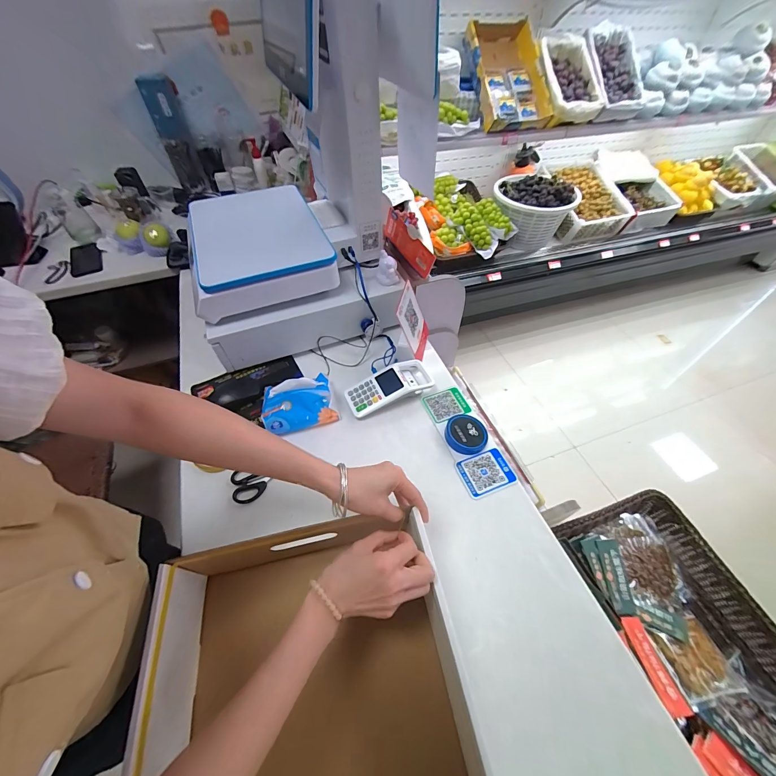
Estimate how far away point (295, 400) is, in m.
0.602
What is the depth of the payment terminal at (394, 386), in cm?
67.4
